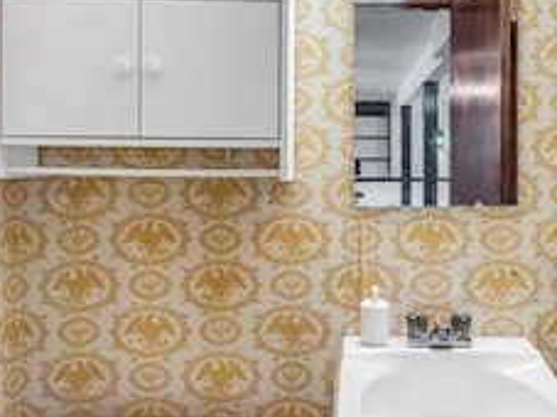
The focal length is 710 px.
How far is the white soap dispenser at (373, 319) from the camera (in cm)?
165.4
